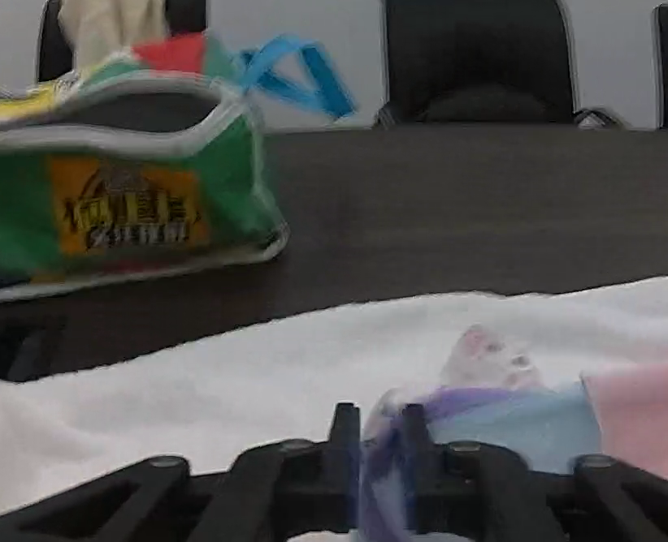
The z-distance from the camera to the spot at <446, 294> is 45.0 centimetres.
The spot at <338, 132> lies at roughly 78.9 centimetres from the camera.
As far as I can tell, the spot at <252, 30> is 217.0 centimetres from the camera.
